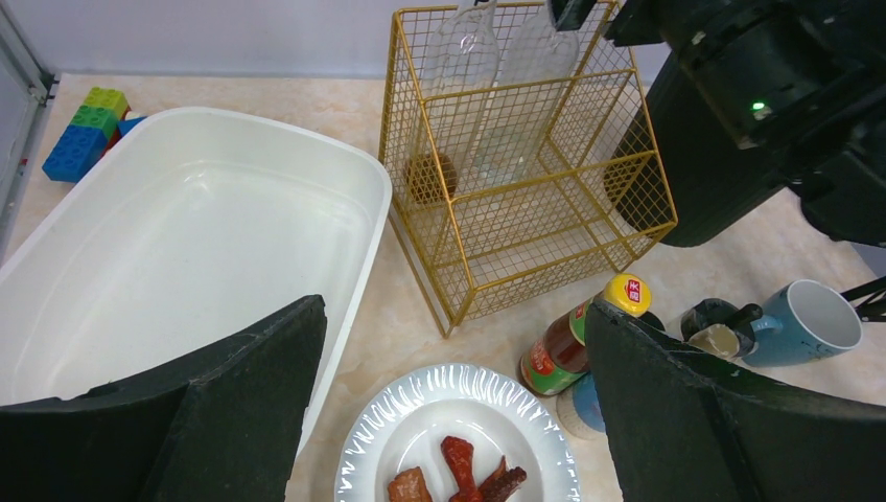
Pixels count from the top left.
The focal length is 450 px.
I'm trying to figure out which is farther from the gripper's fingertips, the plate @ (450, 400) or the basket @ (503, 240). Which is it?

the basket

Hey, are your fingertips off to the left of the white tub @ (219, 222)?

no

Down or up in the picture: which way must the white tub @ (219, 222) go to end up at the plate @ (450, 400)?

down

